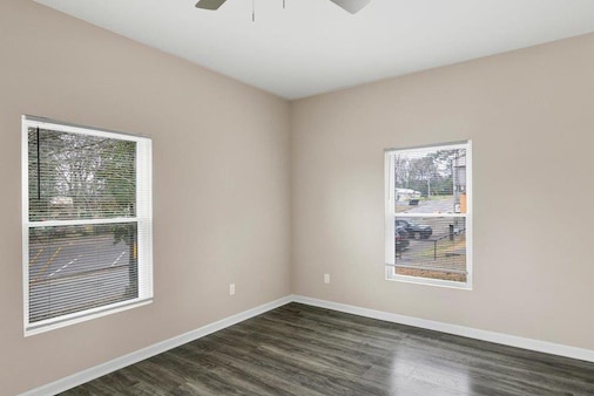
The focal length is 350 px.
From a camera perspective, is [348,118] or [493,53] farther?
[348,118]

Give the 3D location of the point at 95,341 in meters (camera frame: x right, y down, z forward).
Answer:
(-1.63, 1.18, 2.91)

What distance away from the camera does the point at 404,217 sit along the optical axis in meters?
4.01

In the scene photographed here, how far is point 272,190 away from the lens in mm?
4722

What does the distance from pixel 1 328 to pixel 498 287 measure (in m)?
4.07

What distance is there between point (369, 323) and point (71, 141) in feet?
11.2

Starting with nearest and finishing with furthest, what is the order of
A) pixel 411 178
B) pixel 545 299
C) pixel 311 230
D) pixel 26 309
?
pixel 26 309 → pixel 545 299 → pixel 411 178 → pixel 311 230

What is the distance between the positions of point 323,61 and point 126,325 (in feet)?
10.3

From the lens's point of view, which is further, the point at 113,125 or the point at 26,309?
the point at 113,125

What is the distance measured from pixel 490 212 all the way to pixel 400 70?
1.82 metres

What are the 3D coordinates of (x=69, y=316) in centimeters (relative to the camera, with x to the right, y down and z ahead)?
(-177, 94, 281)

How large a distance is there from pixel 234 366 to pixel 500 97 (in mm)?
3554

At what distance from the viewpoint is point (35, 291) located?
2.67m

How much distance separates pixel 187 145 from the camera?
3643mm

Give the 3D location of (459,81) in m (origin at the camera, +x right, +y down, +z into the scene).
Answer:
(1.72, -1.23, 3.55)

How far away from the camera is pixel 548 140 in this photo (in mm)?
3025

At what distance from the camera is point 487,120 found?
337 cm

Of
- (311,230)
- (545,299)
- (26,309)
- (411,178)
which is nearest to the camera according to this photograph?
(26,309)

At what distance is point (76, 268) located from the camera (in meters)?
2.90

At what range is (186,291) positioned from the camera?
359 centimetres

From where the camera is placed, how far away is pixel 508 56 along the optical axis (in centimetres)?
326

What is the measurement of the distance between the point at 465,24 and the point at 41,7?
129 inches

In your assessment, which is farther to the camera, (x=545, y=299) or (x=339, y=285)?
(x=339, y=285)
